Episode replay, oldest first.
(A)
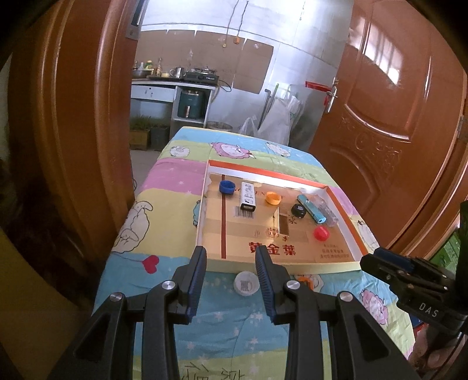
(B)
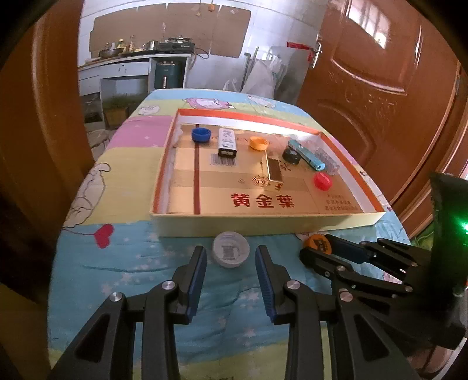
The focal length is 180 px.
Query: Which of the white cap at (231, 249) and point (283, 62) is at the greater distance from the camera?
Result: point (283, 62)
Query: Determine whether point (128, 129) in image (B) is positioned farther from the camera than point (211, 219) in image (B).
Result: Yes
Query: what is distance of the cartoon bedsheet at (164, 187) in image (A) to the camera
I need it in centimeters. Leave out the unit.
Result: 30.6
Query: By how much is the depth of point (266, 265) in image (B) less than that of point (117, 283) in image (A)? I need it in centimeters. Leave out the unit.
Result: 6.5
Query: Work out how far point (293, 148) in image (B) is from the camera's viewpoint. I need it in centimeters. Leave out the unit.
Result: 30.1
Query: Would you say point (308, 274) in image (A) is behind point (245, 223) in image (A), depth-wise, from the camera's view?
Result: No
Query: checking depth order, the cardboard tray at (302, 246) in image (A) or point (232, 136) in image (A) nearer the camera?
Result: cardboard tray at (302, 246) in image (A)
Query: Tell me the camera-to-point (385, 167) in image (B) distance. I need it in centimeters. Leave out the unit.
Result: 46.9
